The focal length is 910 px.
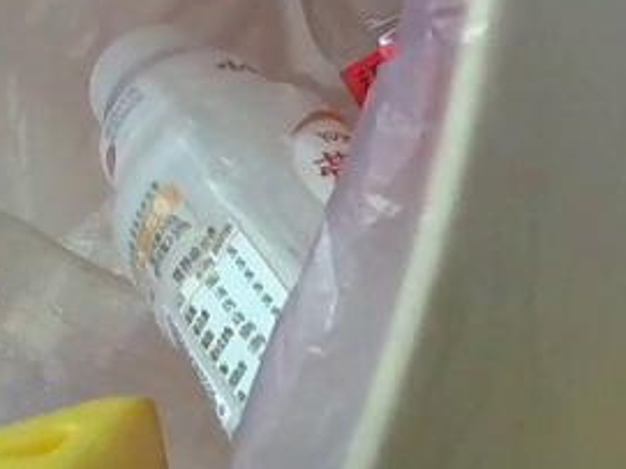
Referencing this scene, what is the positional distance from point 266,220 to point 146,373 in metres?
0.11

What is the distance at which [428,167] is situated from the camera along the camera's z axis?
6.6cm

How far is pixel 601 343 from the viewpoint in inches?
3.22

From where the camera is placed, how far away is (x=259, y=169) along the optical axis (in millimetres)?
205

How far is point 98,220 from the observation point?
0.992ft

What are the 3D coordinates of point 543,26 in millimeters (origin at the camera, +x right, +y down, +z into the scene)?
(18, -16, 66)

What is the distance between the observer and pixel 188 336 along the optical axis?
201mm

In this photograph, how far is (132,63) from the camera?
254mm

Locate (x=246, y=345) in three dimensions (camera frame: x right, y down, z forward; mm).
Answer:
(-13, 21, 187)

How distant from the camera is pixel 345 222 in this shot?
7.4cm

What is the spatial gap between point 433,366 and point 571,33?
2.8 cm

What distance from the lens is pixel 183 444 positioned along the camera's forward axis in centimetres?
27.9

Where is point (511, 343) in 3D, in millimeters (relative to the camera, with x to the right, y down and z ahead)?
(16, 9, 74)

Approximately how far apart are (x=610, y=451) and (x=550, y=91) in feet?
0.13

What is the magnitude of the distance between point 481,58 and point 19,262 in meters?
0.23

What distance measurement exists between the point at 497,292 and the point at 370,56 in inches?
5.66

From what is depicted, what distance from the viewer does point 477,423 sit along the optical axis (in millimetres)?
74

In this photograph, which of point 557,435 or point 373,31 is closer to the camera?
point 557,435
